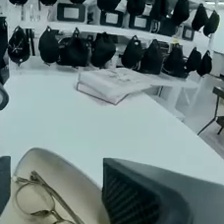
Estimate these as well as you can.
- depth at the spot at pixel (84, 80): 0.54 m.
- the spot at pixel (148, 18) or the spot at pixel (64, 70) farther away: The spot at pixel (148, 18).
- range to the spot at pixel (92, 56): 1.02 m.
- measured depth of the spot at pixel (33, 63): 1.00 m.
